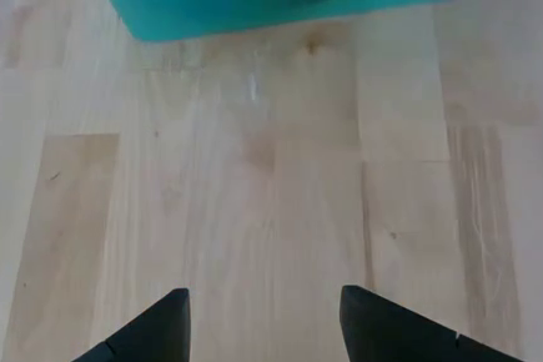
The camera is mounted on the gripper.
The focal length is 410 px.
fingertips to the translucent teal plastic bin near (x=160, y=19) (mm) = 204
